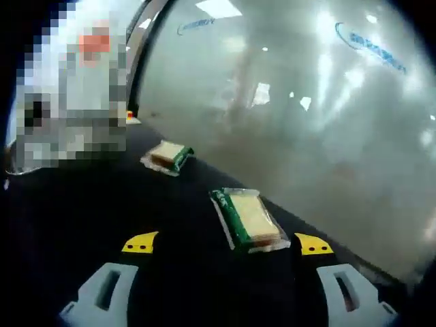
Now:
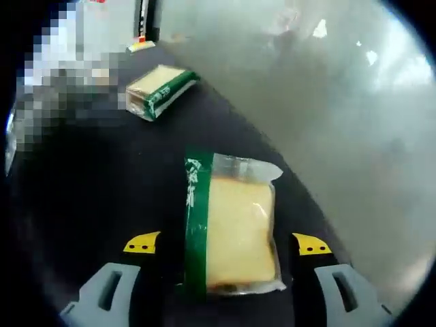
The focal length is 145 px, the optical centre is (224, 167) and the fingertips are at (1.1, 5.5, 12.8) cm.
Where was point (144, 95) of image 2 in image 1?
[168, 159]
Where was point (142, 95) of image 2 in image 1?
[166, 158]
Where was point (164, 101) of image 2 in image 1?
[180, 164]
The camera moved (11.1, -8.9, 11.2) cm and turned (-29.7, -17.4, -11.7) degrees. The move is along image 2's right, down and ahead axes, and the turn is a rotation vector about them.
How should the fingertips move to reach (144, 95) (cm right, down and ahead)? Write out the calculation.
In image 1: (168, 159)
Lens distortion: too large to triangulate
Depth by eye ~ 17.9 cm
Right of the camera ~ -12.4 cm
Down from the camera ~ -11.2 cm
From the fingertips = (right, down, depth) - fingertips = (-12.4, -11.2, 17.9) - (1.1, 5.5, 12.8) = (-13.5, -16.7, 5.1) cm
Between the fingers? no
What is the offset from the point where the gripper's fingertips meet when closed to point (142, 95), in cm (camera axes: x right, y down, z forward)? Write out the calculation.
In image 1: (166, 158)
Lens distortion: too large to triangulate
Depth by eye ~ 17.9 cm
Right of the camera ~ -12.9 cm
Down from the camera ~ -11.3 cm
From the fingertips = (right, down, depth) - fingertips = (-12.9, -11.3, 17.9) - (1.1, 5.5, 12.8) = (-14.0, -16.8, 5.1) cm
Between the fingers? no
